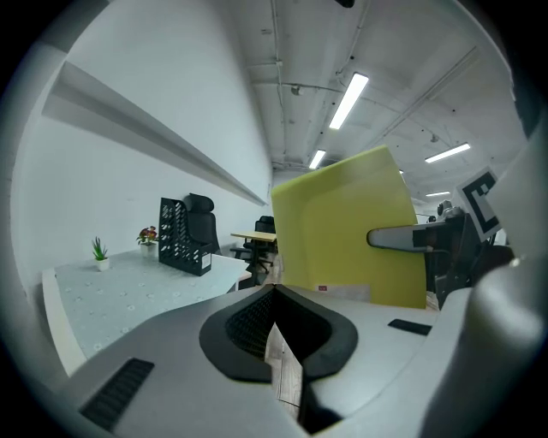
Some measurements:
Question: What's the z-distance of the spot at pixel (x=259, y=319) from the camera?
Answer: Roughly 79 millimetres.

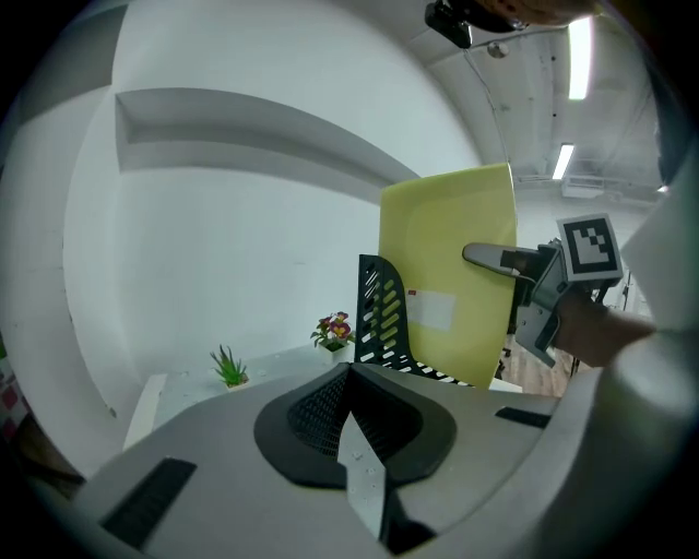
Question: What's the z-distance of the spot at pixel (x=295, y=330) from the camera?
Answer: Roughly 560 millimetres.

